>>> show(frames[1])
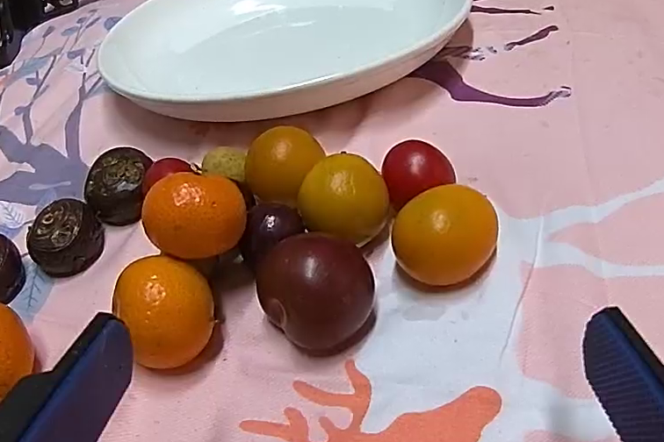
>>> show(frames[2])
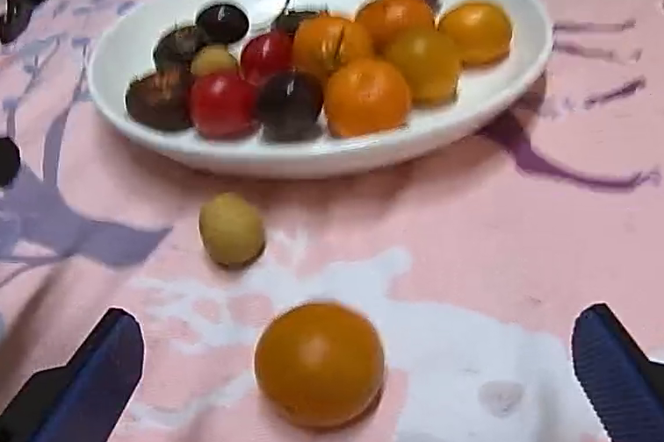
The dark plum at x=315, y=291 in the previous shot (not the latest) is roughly 39 mm across.
